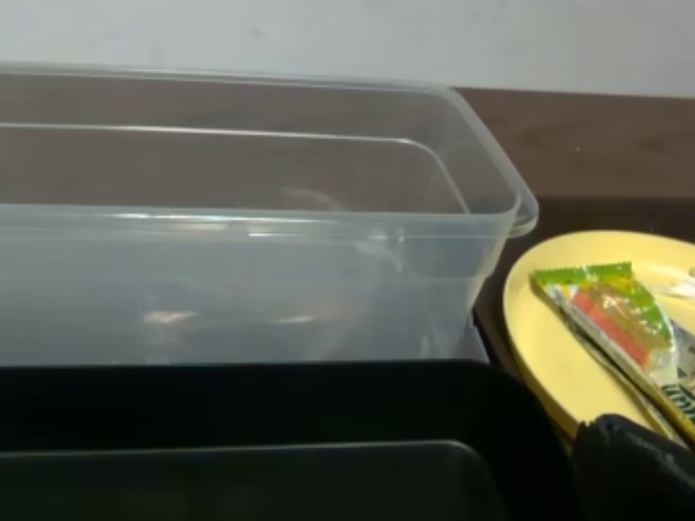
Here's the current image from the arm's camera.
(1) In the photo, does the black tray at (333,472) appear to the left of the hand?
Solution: Nope
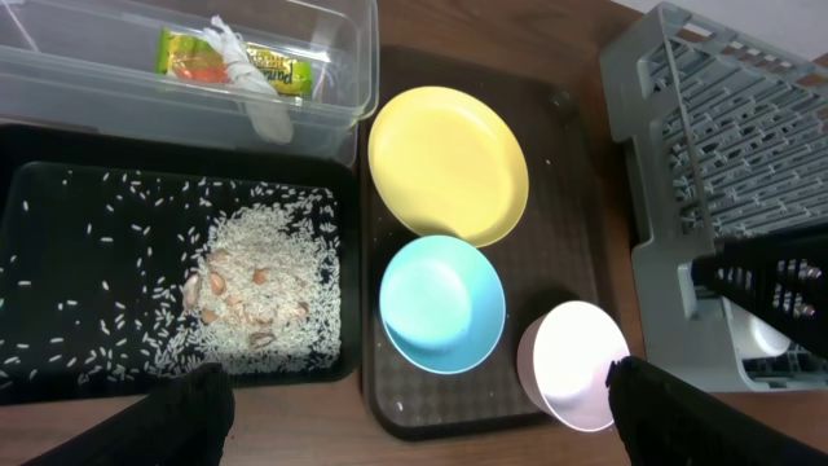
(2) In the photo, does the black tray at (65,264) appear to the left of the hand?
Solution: Yep
